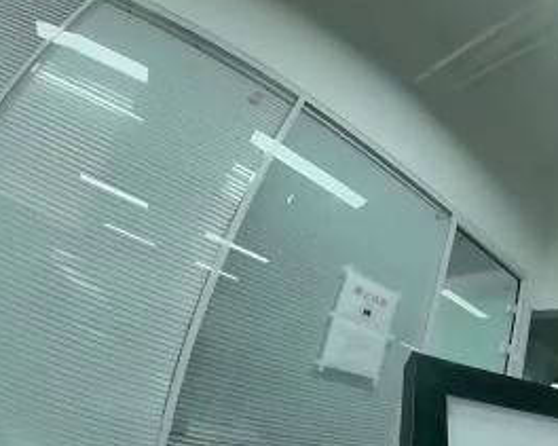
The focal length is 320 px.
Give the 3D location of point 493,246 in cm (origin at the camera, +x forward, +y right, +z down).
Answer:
(190.6, 145.1, 9.0)

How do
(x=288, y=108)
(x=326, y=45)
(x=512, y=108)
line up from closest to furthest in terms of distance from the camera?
(x=288, y=108) < (x=326, y=45) < (x=512, y=108)

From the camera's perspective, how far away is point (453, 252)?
1858 millimetres

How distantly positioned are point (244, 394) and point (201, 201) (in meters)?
0.77

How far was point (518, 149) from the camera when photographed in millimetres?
2279

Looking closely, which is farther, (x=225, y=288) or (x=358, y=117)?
(x=358, y=117)

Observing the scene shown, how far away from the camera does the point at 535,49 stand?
175.4 cm

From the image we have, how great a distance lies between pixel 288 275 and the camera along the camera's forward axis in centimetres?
140.3

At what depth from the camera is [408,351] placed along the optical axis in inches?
58.10

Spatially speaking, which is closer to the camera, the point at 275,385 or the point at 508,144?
the point at 275,385

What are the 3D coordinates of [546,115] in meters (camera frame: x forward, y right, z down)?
(2.058, 2.004, -1.055)

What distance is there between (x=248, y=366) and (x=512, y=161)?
2.48 metres

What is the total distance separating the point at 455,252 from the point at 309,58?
1434mm

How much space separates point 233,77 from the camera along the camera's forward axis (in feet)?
5.16

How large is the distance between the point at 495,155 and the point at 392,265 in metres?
1.42

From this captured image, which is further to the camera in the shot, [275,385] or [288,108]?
[288,108]

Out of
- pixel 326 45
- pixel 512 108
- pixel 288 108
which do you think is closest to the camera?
pixel 288 108

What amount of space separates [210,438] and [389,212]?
4.426ft

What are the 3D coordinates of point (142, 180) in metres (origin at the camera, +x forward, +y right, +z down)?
(1.338, -0.521, -0.172)

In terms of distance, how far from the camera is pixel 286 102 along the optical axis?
163.0 cm

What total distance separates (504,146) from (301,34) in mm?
1721

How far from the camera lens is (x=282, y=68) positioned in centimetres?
168.3

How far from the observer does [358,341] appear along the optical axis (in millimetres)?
1408
